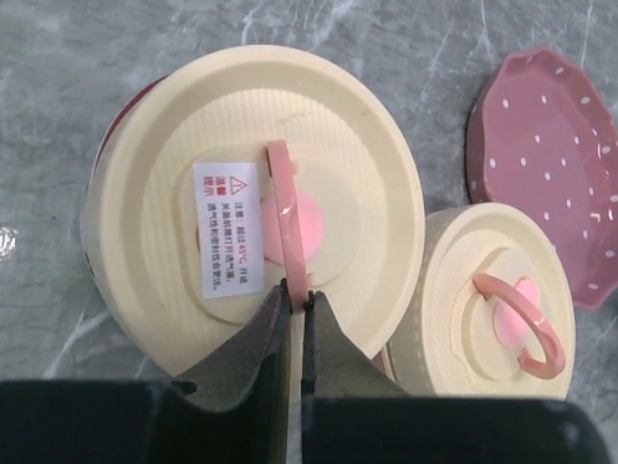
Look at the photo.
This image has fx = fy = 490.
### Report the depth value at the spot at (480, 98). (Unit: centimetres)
roughly 32.1 cm

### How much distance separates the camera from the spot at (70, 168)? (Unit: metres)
roughly 0.194 m

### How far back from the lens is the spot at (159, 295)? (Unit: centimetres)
roughly 14.0 cm

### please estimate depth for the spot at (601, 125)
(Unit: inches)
roughly 15.9 in

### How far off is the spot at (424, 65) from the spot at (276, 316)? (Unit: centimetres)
roughly 25.4 cm

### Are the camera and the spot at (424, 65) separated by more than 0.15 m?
yes

